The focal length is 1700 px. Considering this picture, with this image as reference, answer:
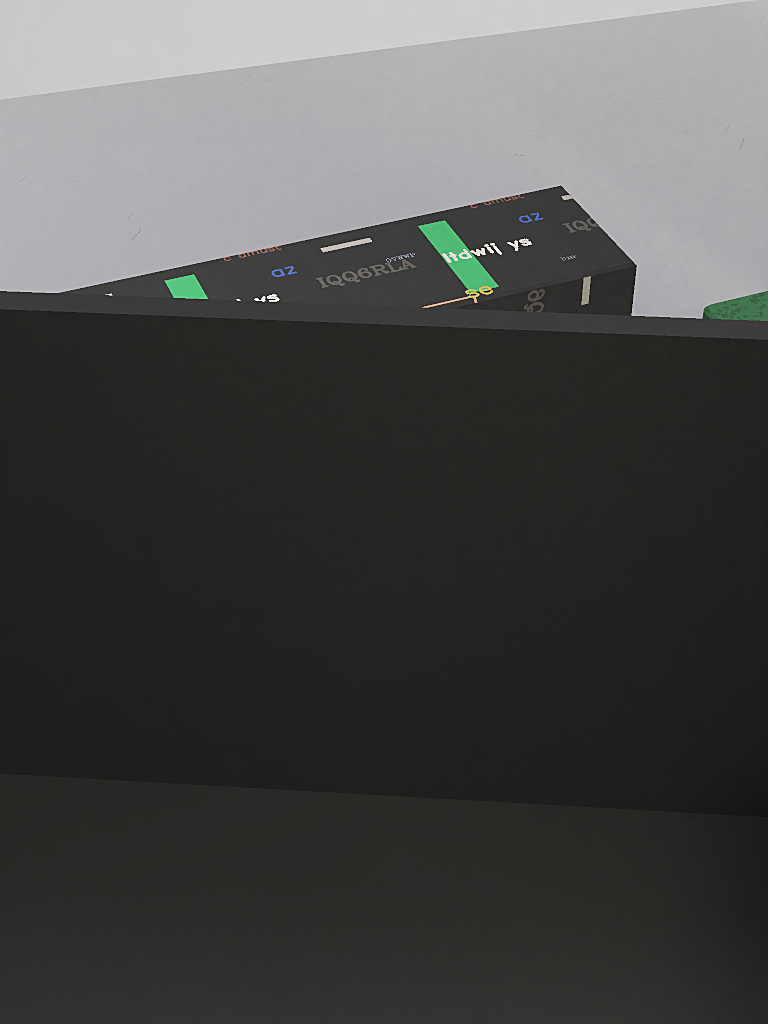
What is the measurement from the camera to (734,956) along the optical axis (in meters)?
0.320

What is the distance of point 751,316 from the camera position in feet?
1.439

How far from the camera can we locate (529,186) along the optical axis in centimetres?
54.2

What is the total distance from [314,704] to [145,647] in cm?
3.5

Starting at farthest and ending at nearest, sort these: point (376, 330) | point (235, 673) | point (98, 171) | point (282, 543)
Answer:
point (98, 171) > point (235, 673) > point (282, 543) > point (376, 330)

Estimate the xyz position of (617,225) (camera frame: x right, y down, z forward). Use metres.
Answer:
(0.072, -0.088, 0.524)

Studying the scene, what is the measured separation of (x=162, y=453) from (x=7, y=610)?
0.052 metres

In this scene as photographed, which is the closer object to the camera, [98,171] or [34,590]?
[34,590]

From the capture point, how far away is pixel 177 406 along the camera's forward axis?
0.287 metres

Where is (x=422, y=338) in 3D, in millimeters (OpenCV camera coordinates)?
(6, -28, 274)

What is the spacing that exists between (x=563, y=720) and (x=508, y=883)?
34 mm

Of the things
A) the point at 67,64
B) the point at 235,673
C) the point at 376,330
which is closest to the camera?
the point at 376,330

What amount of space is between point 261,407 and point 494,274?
166 mm

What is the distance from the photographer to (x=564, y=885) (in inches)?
13.08

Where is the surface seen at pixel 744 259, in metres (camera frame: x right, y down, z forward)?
(0.108, -0.076, 0.509)

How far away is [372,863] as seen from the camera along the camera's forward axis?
337 millimetres

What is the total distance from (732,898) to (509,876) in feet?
0.142

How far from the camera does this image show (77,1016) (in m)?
0.311

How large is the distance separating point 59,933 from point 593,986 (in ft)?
0.333

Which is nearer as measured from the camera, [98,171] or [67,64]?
[98,171]

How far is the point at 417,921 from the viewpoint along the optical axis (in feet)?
1.070

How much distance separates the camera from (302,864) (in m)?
0.336
